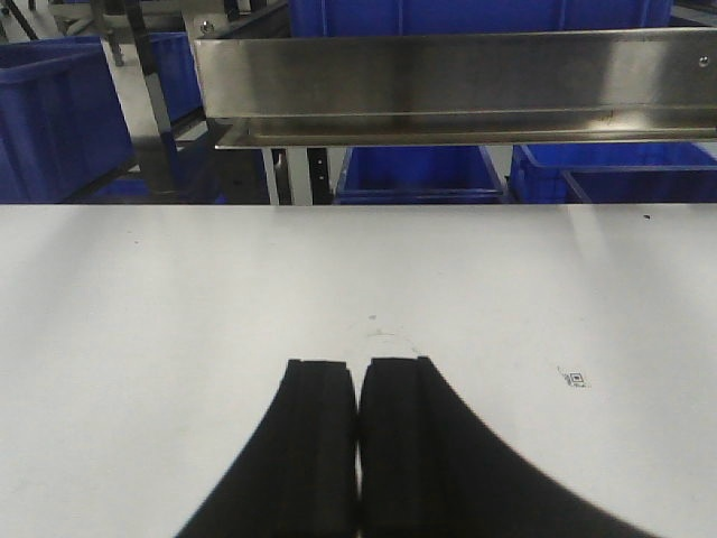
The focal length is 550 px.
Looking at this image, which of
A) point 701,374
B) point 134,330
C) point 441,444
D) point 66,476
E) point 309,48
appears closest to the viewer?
point 441,444

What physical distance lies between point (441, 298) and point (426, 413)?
37.7 cm

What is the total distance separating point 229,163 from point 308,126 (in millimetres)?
211

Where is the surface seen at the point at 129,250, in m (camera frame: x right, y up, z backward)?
(-0.215, 0.001, -0.528)

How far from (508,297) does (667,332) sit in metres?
0.121

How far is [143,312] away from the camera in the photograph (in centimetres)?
46.0

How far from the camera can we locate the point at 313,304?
46.5 centimetres

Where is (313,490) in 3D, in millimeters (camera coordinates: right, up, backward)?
(-6, -33, -76)

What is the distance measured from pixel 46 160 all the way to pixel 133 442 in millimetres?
463

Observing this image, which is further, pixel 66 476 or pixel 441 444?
pixel 66 476

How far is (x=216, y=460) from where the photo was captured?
1.182ft

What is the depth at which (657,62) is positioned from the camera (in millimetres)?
470

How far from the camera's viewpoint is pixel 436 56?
0.480 meters

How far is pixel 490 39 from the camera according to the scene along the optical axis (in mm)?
470

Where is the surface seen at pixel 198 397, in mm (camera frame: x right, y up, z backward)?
(-112, -104, -396)

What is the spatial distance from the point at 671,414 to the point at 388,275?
0.234 meters

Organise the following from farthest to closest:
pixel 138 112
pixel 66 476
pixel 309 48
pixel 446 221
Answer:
pixel 138 112
pixel 446 221
pixel 309 48
pixel 66 476

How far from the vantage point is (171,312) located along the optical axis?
46.0 centimetres

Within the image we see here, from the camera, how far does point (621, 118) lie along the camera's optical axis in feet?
1.748

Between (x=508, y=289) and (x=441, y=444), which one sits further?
(x=508, y=289)

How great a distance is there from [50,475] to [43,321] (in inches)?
5.82

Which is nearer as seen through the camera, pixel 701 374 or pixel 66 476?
pixel 66 476

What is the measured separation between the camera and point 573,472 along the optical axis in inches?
13.74
